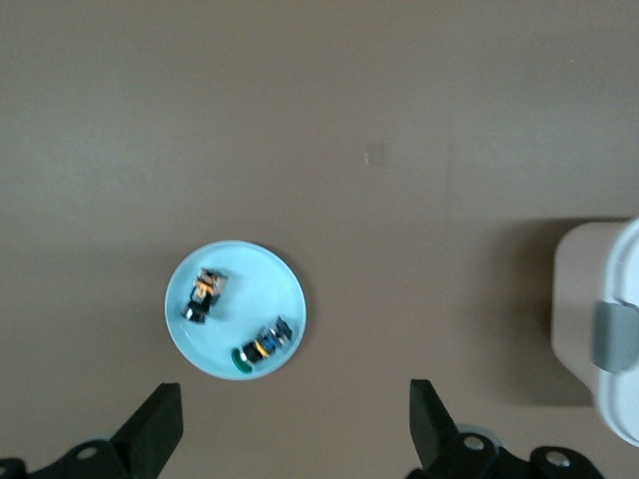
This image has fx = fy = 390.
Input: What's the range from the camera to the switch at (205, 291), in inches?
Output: 19.7 inches.
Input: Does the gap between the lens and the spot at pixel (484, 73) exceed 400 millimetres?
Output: Yes.
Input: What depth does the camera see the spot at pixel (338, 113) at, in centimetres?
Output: 49.0 centimetres.
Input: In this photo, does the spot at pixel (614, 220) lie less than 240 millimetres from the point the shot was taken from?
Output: No.
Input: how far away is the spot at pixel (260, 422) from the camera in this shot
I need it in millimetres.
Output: 541 millimetres.
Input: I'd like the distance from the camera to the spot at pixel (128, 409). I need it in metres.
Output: 0.545 metres.
